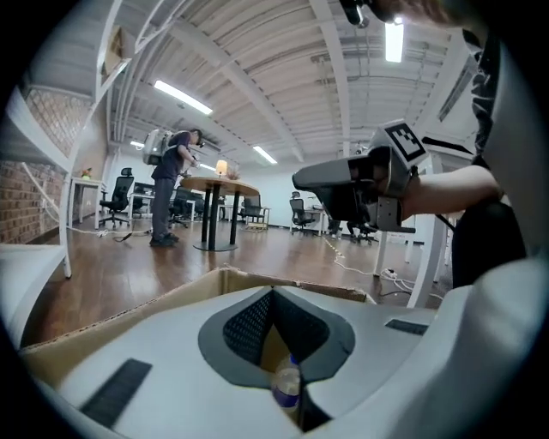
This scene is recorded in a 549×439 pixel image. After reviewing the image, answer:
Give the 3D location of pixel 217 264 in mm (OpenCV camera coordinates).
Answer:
(-473, 384, 968)

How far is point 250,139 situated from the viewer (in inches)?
156.14

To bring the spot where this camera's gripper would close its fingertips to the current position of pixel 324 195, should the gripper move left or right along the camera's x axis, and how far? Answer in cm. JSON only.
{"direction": "right", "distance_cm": 6.3}

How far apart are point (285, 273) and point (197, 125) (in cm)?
422.4

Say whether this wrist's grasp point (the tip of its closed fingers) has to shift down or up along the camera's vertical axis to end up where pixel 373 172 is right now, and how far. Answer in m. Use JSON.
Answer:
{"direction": "up", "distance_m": 0.108}

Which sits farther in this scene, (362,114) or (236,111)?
(236,111)

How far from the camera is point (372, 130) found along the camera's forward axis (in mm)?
2672

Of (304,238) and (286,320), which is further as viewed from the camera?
(304,238)

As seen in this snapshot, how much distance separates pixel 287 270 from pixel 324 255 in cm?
78.7

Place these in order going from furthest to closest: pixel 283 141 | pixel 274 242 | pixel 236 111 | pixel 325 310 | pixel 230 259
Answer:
pixel 283 141 > pixel 236 111 > pixel 274 242 > pixel 230 259 > pixel 325 310

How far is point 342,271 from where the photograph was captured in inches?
41.66

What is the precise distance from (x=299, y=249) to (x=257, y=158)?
435.0cm

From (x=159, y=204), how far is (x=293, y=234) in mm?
2910

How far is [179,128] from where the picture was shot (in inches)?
118.58

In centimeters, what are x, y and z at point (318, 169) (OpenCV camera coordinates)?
(5.5, -6.1, 15.6)

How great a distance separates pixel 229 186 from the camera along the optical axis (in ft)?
4.335

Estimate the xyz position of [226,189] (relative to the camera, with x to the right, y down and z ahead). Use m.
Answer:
(-0.580, -0.330, 1.442)

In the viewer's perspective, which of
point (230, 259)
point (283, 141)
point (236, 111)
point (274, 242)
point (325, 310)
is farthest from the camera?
point (283, 141)

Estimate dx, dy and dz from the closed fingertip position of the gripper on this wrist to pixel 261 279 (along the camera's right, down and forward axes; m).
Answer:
(-0.038, 0.075, 0.143)

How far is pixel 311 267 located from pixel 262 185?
4.598 m

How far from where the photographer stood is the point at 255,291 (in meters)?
0.094

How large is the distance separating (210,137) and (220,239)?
380.9 cm

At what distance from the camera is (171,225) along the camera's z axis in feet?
8.046

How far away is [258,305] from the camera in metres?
0.080

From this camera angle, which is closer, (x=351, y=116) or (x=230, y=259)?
(x=230, y=259)

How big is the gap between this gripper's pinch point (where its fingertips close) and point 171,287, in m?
0.769

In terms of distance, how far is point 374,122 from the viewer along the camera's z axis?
7.724 ft
